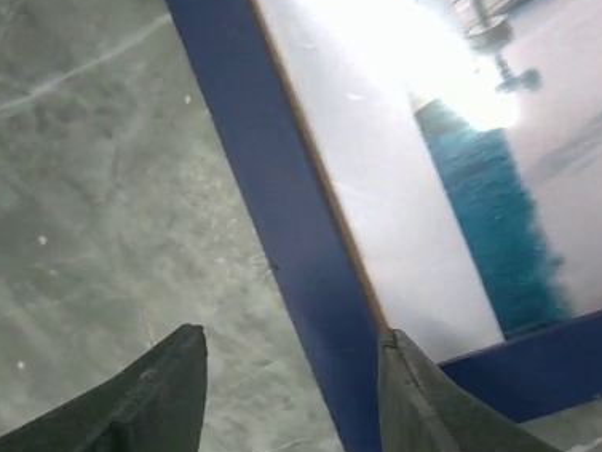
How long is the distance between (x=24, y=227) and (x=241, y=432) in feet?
0.32

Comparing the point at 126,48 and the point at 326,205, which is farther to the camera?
the point at 126,48

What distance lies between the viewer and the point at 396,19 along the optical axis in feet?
0.59

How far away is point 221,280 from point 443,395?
11.9 centimetres

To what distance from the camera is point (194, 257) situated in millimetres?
212

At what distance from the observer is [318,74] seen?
18.7 centimetres

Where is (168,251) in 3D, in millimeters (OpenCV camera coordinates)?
(-41, 8, 215)

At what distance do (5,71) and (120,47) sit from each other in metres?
0.04

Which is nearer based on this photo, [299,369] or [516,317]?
[516,317]

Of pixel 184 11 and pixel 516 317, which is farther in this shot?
pixel 184 11

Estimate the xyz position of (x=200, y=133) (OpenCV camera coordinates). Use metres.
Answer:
(-0.030, -0.027, 0.208)

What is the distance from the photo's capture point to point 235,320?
211mm

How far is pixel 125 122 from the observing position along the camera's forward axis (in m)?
0.21

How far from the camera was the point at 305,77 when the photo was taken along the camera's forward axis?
0.19 metres

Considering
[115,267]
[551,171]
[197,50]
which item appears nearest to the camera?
[551,171]

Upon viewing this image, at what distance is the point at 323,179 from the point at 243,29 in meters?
0.05

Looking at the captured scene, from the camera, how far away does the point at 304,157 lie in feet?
0.62

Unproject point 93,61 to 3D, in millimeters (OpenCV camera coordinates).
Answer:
(-64, -50, 216)

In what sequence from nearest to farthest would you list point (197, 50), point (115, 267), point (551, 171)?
point (551, 171)
point (197, 50)
point (115, 267)

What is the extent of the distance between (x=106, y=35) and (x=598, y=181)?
0.15 meters

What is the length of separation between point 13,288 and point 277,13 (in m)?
0.13

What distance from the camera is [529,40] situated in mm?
172

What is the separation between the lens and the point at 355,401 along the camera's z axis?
195 millimetres
